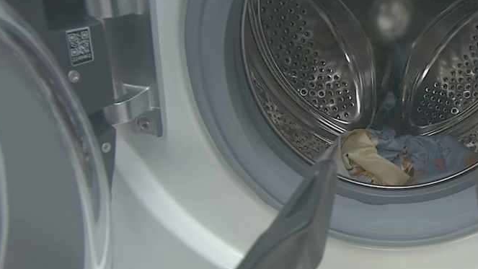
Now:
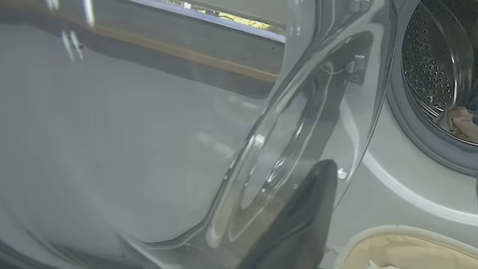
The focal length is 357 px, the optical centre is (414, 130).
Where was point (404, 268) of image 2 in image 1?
out of view
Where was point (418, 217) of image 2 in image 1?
out of view
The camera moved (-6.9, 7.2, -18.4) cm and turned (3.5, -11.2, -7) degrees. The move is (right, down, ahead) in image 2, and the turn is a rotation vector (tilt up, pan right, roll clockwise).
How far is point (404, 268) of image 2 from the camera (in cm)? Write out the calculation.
Same point in image 1: out of view, so can't triangulate
Depth by eye ≈ 58.9 cm
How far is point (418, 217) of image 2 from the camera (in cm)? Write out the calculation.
Same point in image 1: out of view, so can't triangulate
Depth by eye ≈ 57.7 cm
